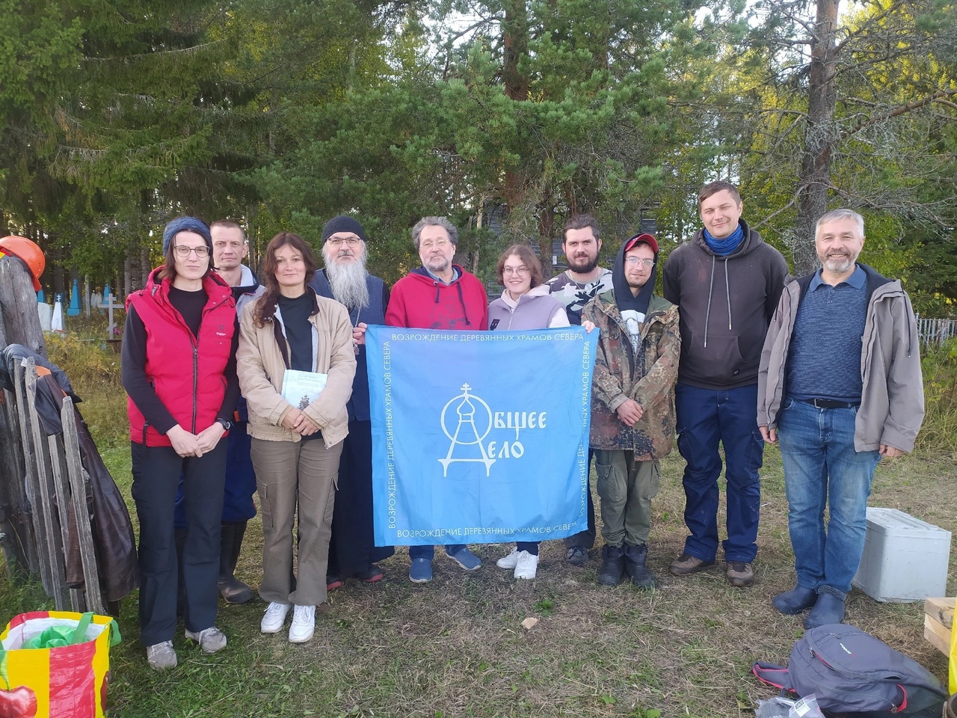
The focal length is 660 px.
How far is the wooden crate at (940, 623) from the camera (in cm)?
335.0
